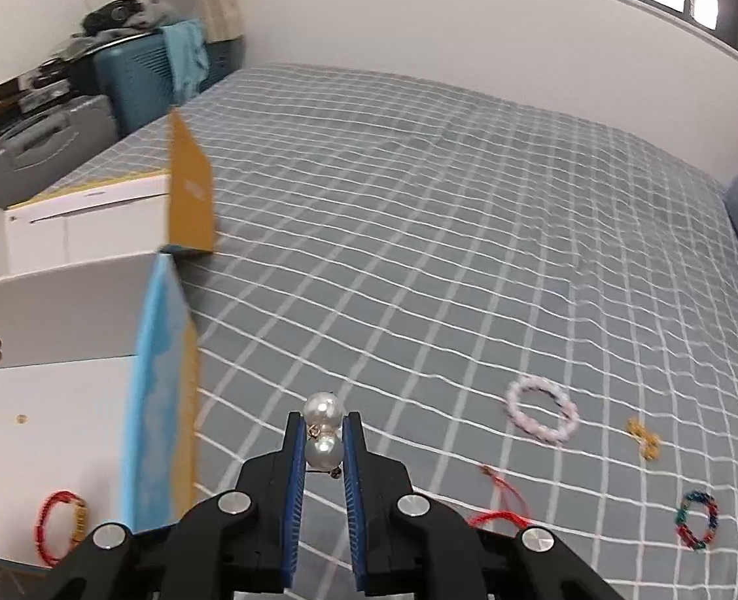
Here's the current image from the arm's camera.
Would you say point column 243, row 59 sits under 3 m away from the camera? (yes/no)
yes
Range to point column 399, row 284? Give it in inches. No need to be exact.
Maybe 18 in.
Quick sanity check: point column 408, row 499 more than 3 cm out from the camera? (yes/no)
yes
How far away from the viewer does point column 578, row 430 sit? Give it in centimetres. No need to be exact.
Somewhere near 32 cm.
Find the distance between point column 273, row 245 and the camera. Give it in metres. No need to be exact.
About 0.50 m from the camera.
